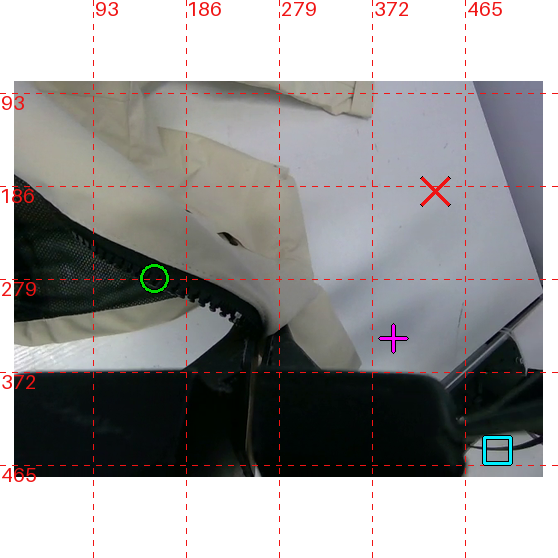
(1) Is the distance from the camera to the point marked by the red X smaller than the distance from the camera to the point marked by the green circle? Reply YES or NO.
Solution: NO
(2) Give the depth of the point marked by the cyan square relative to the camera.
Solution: 55.7 centimetres
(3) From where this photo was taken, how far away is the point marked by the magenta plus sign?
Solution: 47.3 centimetres
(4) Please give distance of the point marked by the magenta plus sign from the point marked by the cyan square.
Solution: 30.9 centimetres
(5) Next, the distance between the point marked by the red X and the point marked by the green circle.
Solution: 52.3 centimetres
